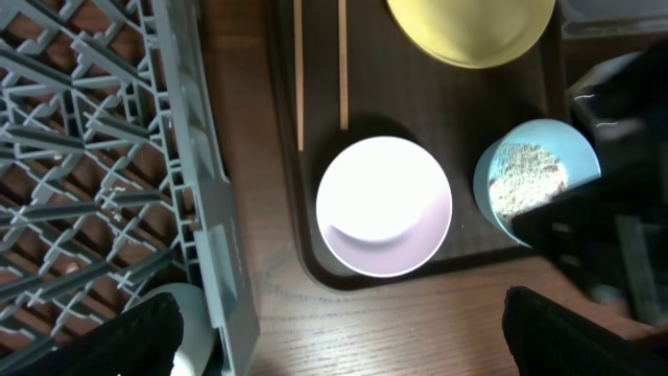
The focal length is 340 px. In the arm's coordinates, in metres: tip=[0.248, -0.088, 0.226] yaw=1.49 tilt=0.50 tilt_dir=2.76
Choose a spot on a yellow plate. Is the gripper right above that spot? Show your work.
Yellow plate: pixel (476, 32)
Going straight down, the gripper lands at: (297, 229)
Offset right in the picture: about 0.182 m
Offset up in the picture: about 0.202 m
Picture right, in the arm's axes = (cos(yaw), sin(yaw)) = (cos(1.49), sin(1.49)) = (0.081, 0.997)
Picture up, in the arm's axes = (-sin(yaw), cos(yaw)) = (-0.997, 0.081)
Move = offset right * picture right + offset up * picture up = 0.182 * (0.081, 0.997) + 0.202 * (-0.997, 0.081) = (-0.187, 0.198) m
New position = tip + move = (0.248, -0.088) + (-0.187, 0.198) = (0.061, 0.110) m
Length of the move = sqrt((-0.187)^2 + 0.198^2) = 0.272 m
Lined up (within 0.02 m)? 0.272 >= 0.02, so no
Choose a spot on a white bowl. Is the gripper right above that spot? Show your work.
White bowl: pixel (383, 202)
Going straight down, the gripper lands at: (297, 229)
Offset right in the picture: about 0.084 m
Offset up in the picture: about 0.027 m
Picture right, in the arm's axes = (cos(yaw), sin(yaw)) = (cos(1.49), sin(1.49)) = (0.081, 0.997)
Picture up, in the arm's axes = (-sin(yaw), cos(yaw)) = (-0.997, 0.081)
Move = offset right * picture right + offset up * picture up = 0.084 * (0.081, 0.997) + 0.027 * (-0.997, 0.081) = (-0.020, 0.086) m
New position = tip + move = (0.248, -0.088) + (-0.020, 0.086) = (0.228, -0.002) m
Length of the move = sqrt((-0.020)^2 + 0.086^2) = 0.088 m
Lined up (within 0.02 m)? 0.088 >= 0.02, so no
